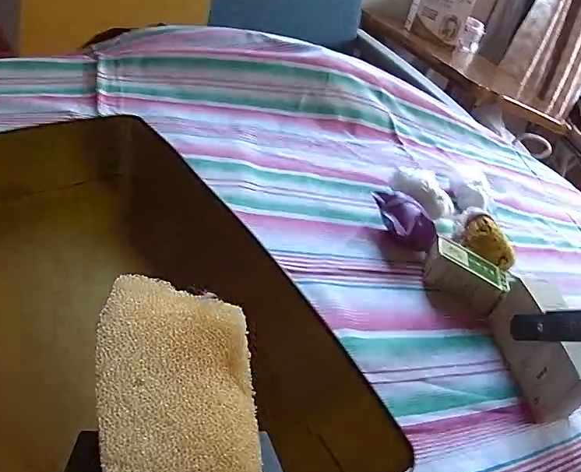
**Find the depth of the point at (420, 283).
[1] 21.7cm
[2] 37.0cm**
[2] 37.0cm

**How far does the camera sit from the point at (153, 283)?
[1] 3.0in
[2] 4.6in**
[2] 4.6in

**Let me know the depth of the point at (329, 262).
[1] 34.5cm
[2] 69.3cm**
[1] 34.5cm

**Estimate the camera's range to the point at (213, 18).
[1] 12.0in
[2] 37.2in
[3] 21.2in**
[2] 37.2in

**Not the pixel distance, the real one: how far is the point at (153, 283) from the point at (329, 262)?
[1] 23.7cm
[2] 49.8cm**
[1] 23.7cm

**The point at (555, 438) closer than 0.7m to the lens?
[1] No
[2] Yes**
[2] Yes

